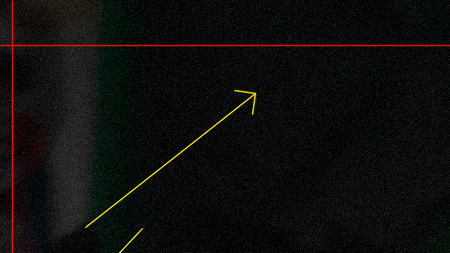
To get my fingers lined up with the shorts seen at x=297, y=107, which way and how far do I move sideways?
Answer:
0.055 m to the right
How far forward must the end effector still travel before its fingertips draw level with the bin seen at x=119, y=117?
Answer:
0.116 m
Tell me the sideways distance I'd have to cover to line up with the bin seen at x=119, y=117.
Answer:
0.060 m to the left
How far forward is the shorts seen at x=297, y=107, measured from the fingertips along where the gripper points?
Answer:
0.114 m
